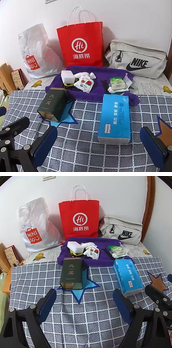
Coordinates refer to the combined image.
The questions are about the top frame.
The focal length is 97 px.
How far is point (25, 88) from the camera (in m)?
0.485
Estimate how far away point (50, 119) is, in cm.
32.5
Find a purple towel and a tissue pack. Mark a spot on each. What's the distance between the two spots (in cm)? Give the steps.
Purple towel: at (99, 82), depth ~ 46.3 cm
Tissue pack: at (115, 118), depth ~ 26.5 cm
Offset in the image plane ~ 14.2 cm
Depth offset = 46.3 - 26.5 = 19.8 cm
Total distance = sqrt(offset in the image plane**2 + depth offset**2) = sqrt(14.2**2 + 19.8**2) = 24.4 cm
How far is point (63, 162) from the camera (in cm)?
23.4
